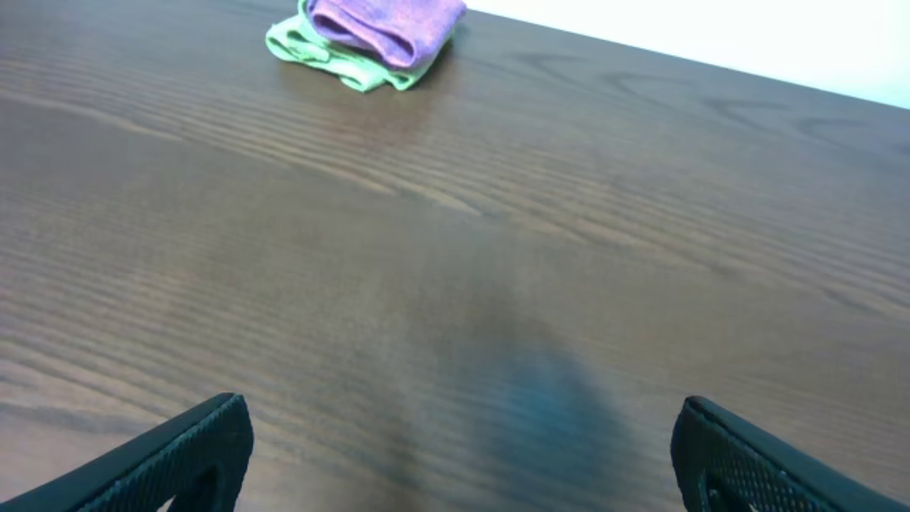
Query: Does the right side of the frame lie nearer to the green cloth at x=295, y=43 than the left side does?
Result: No
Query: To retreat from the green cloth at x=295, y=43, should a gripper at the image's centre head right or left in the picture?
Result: Right
